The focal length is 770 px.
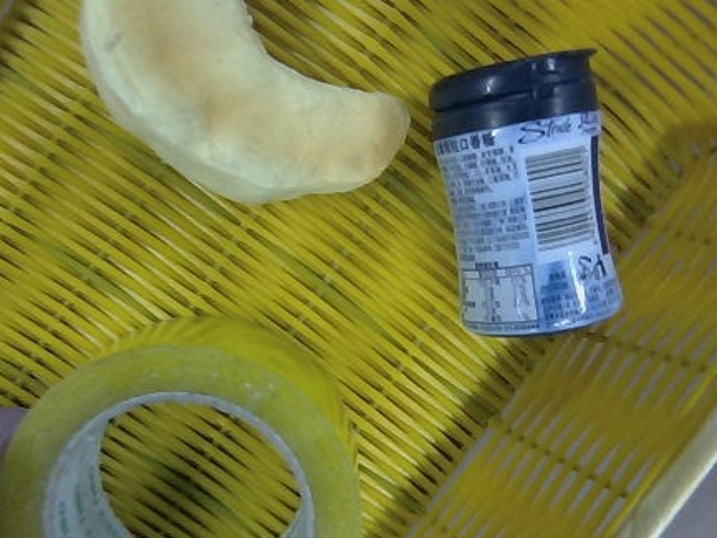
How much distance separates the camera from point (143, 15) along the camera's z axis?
0.700 ft

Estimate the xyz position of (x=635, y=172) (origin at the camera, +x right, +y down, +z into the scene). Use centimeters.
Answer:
(9.3, -3.2, 26.8)

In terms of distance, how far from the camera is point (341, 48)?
0.838ft

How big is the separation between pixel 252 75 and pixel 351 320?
91 mm

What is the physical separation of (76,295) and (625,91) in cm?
19.8

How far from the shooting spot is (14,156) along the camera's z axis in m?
0.26

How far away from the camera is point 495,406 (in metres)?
0.28

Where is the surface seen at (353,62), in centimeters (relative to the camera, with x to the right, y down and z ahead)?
(-0.2, -6.8, 25.8)

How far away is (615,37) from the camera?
252 mm

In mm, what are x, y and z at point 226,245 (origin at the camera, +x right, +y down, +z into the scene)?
(-45, -8, 263)

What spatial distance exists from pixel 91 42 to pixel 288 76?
5.6cm

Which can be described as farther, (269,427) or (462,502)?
(462,502)

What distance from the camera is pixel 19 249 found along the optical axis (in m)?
0.26

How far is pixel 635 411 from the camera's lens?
23.1 cm

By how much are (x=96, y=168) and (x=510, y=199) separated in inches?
5.41

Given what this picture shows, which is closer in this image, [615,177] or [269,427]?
[269,427]

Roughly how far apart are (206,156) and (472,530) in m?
0.15

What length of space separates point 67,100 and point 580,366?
0.632 feet

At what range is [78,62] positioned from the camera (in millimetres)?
254

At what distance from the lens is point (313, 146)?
0.754ft

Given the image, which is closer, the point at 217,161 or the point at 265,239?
the point at 217,161
